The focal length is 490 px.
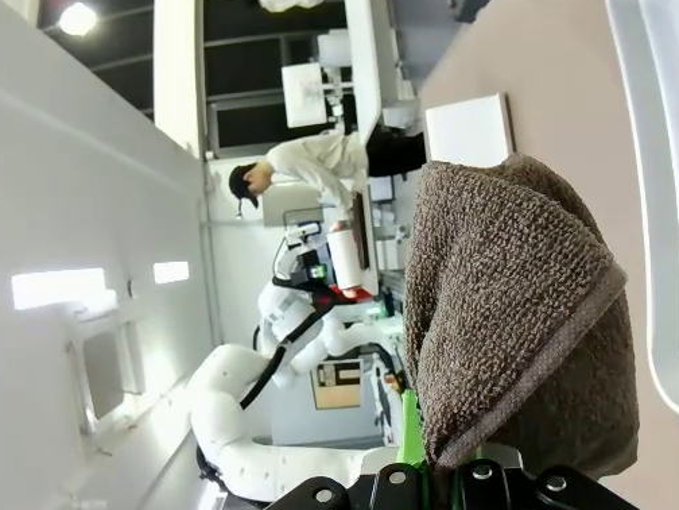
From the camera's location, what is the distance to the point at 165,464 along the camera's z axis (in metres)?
3.588

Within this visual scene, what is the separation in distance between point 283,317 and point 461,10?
156.8cm

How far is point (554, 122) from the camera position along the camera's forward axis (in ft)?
1.588

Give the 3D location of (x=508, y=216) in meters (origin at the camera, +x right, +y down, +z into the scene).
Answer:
(0.040, -0.009, 0.111)

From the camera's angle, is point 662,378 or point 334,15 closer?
point 662,378

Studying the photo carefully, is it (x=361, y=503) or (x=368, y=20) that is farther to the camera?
(x=368, y=20)

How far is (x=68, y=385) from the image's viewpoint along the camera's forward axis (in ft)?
7.992

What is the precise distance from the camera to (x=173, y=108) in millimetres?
5936

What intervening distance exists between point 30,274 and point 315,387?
192.9cm

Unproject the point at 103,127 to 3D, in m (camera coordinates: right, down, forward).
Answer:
(-1.768, -0.969, 3.324)

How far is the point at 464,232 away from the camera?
11.8 cm

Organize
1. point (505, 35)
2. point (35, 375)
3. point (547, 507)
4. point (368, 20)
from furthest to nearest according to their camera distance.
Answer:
point (35, 375), point (368, 20), point (505, 35), point (547, 507)

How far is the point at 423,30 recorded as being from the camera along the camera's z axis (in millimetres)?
3485

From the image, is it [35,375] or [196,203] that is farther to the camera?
[196,203]

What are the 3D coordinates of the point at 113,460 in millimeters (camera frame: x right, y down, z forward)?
(-1470, 1318, 2769)

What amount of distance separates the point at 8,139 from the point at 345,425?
4.221 meters

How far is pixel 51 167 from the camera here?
2.548 meters

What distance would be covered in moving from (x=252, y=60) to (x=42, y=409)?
538.1 cm

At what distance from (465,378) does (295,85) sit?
5317 millimetres

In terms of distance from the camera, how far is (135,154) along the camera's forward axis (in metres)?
3.980

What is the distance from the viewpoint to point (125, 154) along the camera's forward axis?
12.277 ft

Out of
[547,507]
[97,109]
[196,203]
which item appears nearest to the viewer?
[547,507]

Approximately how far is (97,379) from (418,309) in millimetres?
3165
